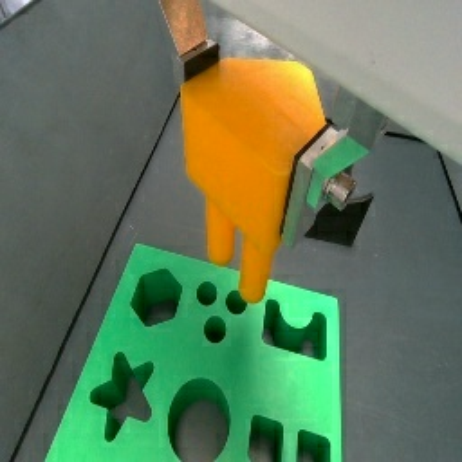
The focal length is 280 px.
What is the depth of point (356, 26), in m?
0.061
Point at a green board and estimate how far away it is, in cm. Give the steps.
Pixel: (179, 325)
Endpoints: (91, 353), (338, 353)
Span in the image = 338 − 91 = 247 px
Physical span ≈ 23.3 cm
Distance from the camera = focal length × physical span ÷ span in the image = 280 × 23.3 ÷ 247 = 26.4 cm
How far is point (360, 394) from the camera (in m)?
0.299
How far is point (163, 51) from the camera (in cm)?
54.7
